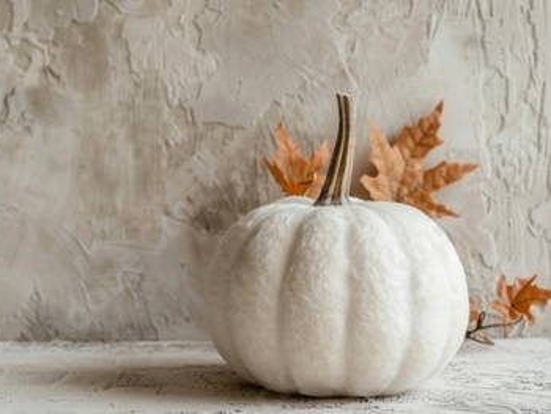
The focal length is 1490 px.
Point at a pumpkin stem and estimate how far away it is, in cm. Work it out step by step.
Pixel: (340, 158)
Endpoints: (332, 205), (350, 96)
Size in the image = sqrt((350 - 332)^2 + (205 - 96)^2) = 110 px
Physical size ≈ 8.7 cm
Depth = focal length * physical size / size in the image = 1490 * 8.7 / 110 = 117.8 cm
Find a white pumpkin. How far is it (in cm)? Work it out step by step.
Pixel: (336, 293)
Endpoints: (207, 287), (465, 296)
Size in the image = sqrt((465 - 207)^2 + (296 - 287)^2) = 258 px
Physical size ≈ 19.5 cm
Depth = focal length * physical size / size in the image = 1490 * 19.5 / 258 = 112.6 cm
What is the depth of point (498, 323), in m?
1.430
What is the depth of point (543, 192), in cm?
142.7
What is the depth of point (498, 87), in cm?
142.3
